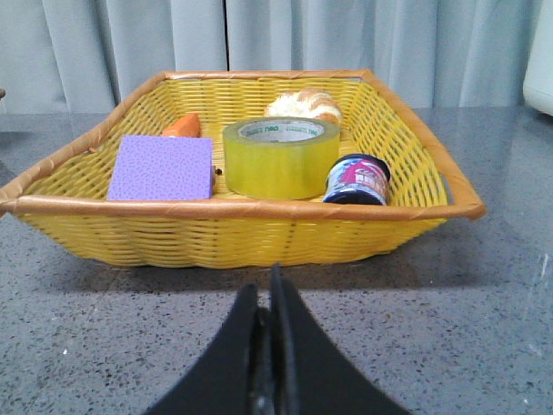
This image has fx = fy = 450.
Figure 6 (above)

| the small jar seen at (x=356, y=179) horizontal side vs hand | Right |
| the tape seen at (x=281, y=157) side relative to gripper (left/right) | Right |
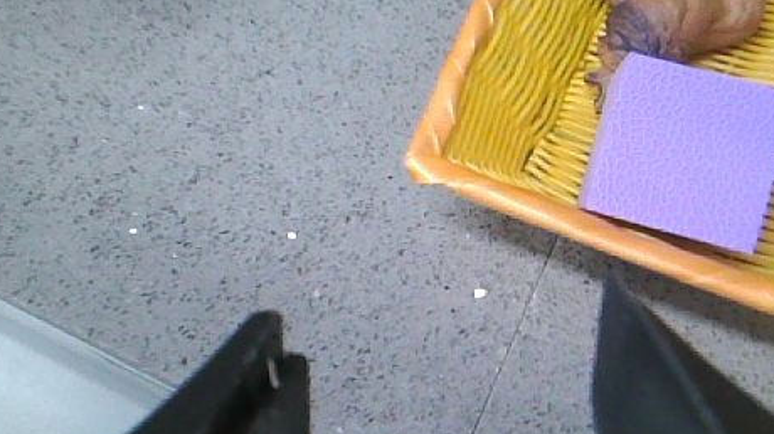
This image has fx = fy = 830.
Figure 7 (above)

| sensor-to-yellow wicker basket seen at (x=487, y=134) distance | 341 mm |
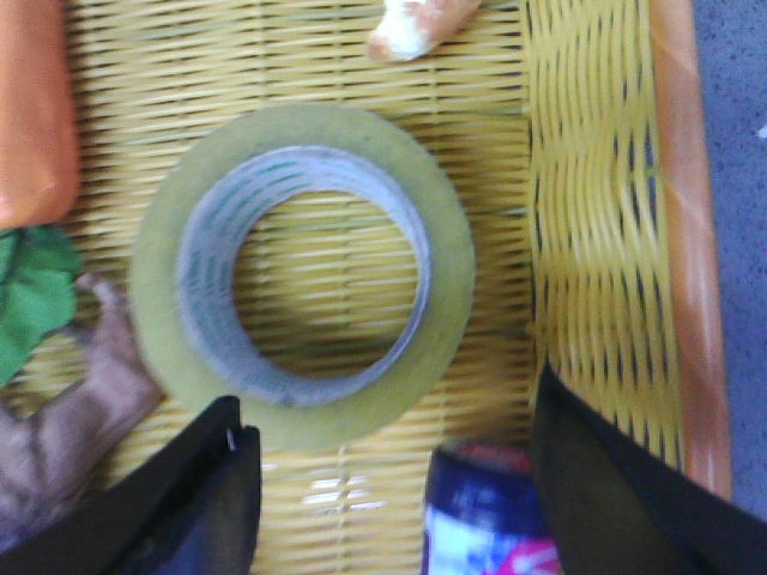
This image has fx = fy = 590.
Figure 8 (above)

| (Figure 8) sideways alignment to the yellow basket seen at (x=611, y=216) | Right 72 mm |
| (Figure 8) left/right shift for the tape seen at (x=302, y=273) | Left 36 mm |
